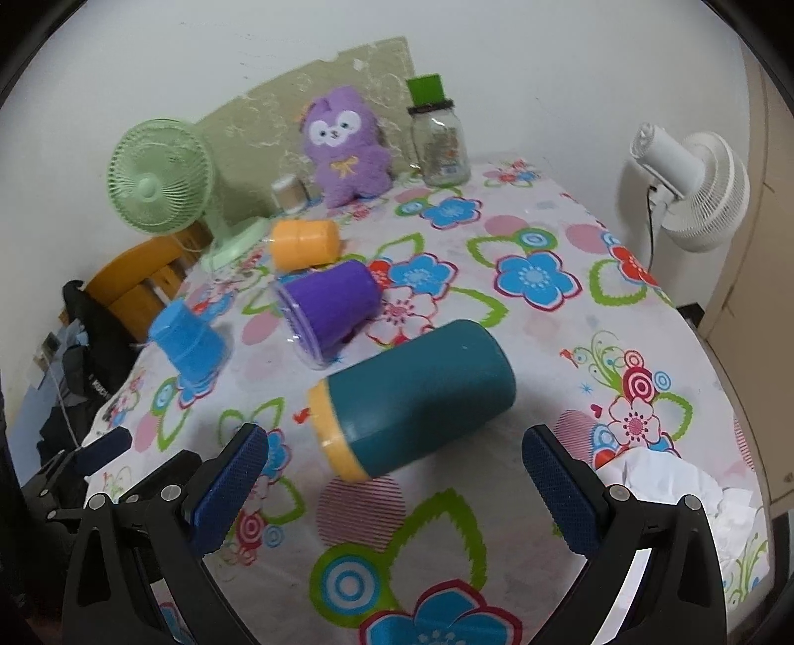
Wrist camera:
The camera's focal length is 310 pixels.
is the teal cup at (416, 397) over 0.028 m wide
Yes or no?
yes
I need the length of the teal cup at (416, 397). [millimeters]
~107 mm
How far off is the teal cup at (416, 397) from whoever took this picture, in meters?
~0.149 m
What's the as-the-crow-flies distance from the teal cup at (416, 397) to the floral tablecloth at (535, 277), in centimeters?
~17.9 cm
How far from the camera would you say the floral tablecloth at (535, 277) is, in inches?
~10.0 in
